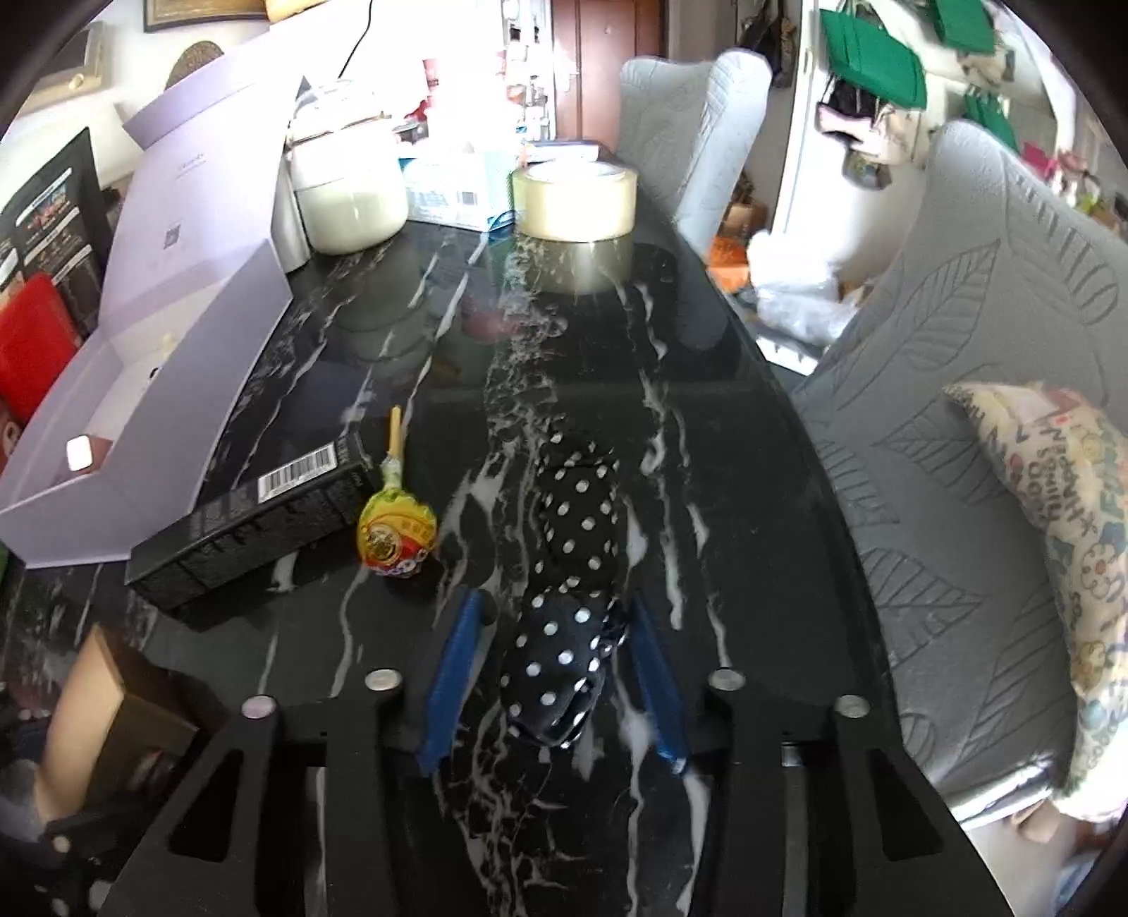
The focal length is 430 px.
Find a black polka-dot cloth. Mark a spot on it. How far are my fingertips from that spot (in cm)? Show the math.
Where the fingertips would meet: at (559, 601), depth ~ 12.9 cm
Black polka-dot cloth: at (569, 628), depth ~ 10.3 cm
Ahead = object depth - fingertip depth = 10.3 - 12.9 = -2.6 cm
Right of the fingertips ~ 0.2 cm
Down from the fingertips ~ 0.0 cm
Total distance = sqrt(ahead**2 + right**2 + down**2) = sqrt((-2.6)**2 + 0.2**2 + 0.0**2) = 2.6 cm
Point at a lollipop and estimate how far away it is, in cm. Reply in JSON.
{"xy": [397, 527], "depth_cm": 12.0}
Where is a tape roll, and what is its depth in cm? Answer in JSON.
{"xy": [565, 202], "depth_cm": 27.8}
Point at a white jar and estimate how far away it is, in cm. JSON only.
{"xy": [346, 176], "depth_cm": 25.6}
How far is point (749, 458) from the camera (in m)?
0.165
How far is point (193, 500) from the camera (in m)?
0.155
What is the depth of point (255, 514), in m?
0.122
